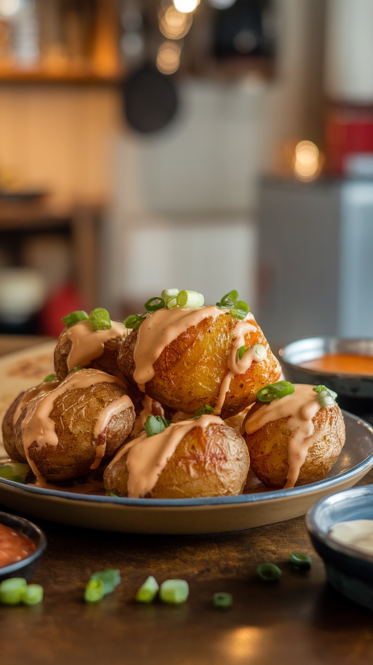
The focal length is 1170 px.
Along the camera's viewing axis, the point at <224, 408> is 20.3 in out.
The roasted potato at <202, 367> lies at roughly 20.0 in from the camera.
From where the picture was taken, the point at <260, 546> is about 19.6 in away.
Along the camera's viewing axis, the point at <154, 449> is 19.4 in out.
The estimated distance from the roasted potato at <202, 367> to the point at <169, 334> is 0.8 in.
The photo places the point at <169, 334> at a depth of 20.1 in.
